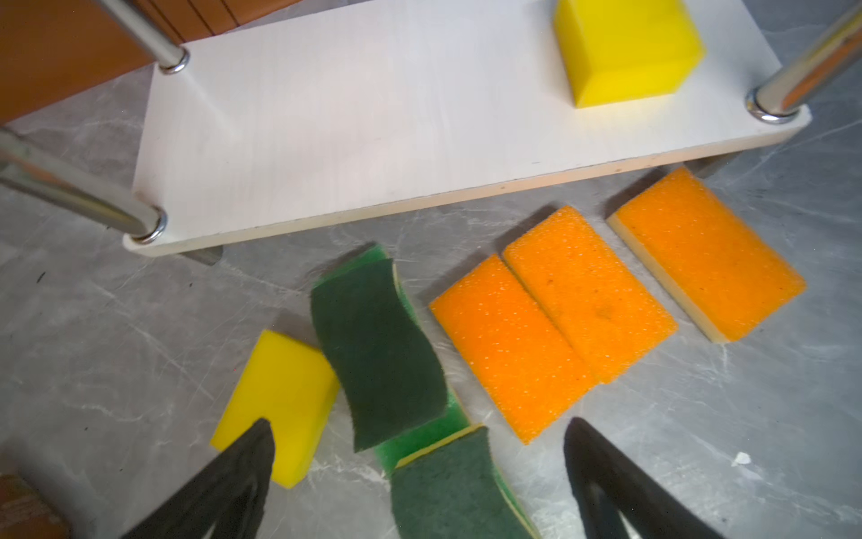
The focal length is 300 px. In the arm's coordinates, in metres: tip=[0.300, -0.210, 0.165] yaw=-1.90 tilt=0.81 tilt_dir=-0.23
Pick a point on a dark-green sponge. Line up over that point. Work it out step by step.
Dark-green sponge: pixel (375, 345)
Going straight down, the gripper lands at: (433, 407)
Error right in the image ≈ -0.040 m
Error up in the image ≈ 0.036 m
Image right, in the arm's axes = (cos(yaw), sin(yaw)) = (cos(-1.90), sin(-1.90)) = (-0.323, -0.946)
Image up, in the arm's axes = (-sin(yaw), cos(yaw)) = (0.946, -0.323)
Move = error right * image right + error up * image up = -0.040 * (-0.323, -0.946) + 0.036 * (0.946, -0.323) = (0.047, 0.026) m
Target = tip + move = (0.300, -0.210) + (0.047, 0.026) = (0.347, -0.184) m
Distance to move = sqrt(0.047^2 + 0.026^2) = 0.054 m
Lined up already (within 0.02 m)? 0.054 >= 0.02, so no
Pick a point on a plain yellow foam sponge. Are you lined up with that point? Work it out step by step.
Plain yellow foam sponge: pixel (285, 390)
Going straight down, the gripper lands at: (433, 407)
Error right in the image ≈ -0.113 m
Error up in the image ≈ 0.009 m
Image right, in the arm's axes = (cos(yaw), sin(yaw)) = (cos(-1.90), sin(-1.90)) = (-0.323, -0.946)
Image up, in the arm's axes = (-sin(yaw), cos(yaw)) = (0.946, -0.323)
Move = error right * image right + error up * image up = -0.113 * (-0.323, -0.946) + 0.009 * (0.946, -0.323) = (0.045, 0.104) m
Target = tip + move = (0.300, -0.210) + (0.045, 0.104) = (0.345, -0.106) m
Distance to move = sqrt(0.045^2 + 0.104^2) = 0.113 m
Lined up (within 0.02 m)? 0.113 >= 0.02, so no
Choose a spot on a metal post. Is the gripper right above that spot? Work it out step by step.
Metal post: pixel (773, 102)
Going straight down, the gripper lands at: (433, 407)
Error right in the image ≈ 0.226 m
Error up in the image ≈ 0.172 m
Image right, in the arm's axes = (cos(yaw), sin(yaw)) = (cos(-1.90), sin(-1.90)) = (-0.323, -0.946)
Image up, in the arm's axes = (-sin(yaw), cos(yaw)) = (0.946, -0.323)
Move = error right * image right + error up * image up = 0.226 * (-0.323, -0.946) + 0.172 * (0.946, -0.323) = (0.090, -0.269) m
Target = tip + move = (0.300, -0.210) + (0.090, -0.269) = (0.390, -0.479) m
Distance to move = sqrt(0.090^2 + (-0.269)^2) = 0.284 m
Lined up (within 0.02 m)? 0.284 >= 0.02, so no
